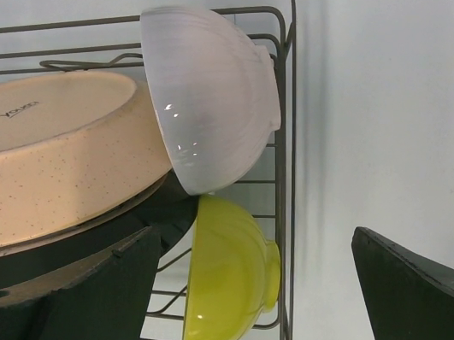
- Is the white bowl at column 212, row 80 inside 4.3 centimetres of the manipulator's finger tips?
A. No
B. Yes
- A
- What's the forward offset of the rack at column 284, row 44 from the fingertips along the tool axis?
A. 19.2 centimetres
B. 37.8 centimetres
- A
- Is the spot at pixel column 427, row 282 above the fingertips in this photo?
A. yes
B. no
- B
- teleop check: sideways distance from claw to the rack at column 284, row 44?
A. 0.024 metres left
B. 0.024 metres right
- B
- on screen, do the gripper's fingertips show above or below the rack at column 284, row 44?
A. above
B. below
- B
